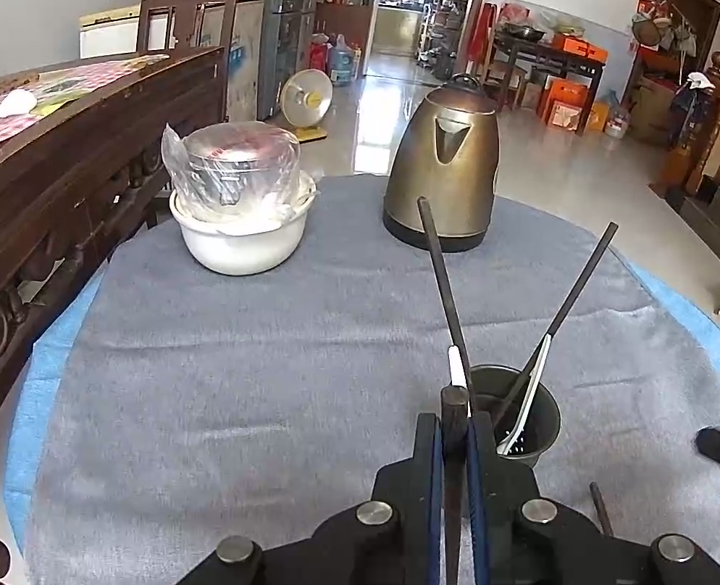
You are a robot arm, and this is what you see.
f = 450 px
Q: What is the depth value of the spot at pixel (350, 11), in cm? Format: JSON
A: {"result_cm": 368.9}
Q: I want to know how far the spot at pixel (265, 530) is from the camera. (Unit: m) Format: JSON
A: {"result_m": 0.285}
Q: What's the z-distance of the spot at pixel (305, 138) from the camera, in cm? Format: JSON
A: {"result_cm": 248.1}
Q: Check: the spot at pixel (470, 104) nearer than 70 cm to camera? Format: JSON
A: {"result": true}
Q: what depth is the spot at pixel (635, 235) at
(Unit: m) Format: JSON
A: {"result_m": 2.024}
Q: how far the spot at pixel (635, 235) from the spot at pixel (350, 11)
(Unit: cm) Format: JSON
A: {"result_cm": 333.7}
